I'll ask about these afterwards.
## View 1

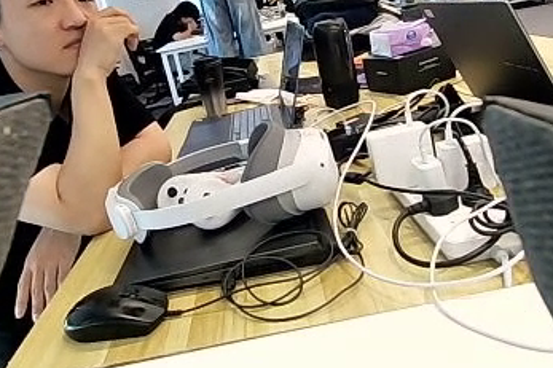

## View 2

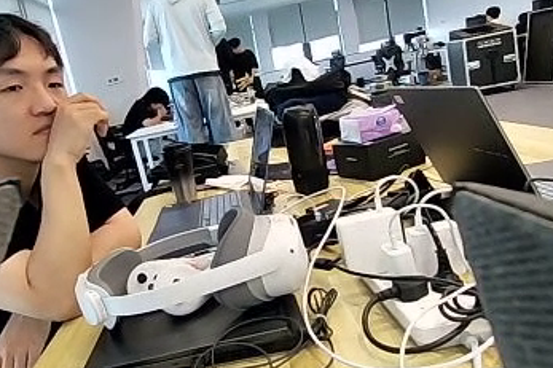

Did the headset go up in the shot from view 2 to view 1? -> yes
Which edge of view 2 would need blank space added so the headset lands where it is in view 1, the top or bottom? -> bottom
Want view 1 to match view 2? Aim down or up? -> up
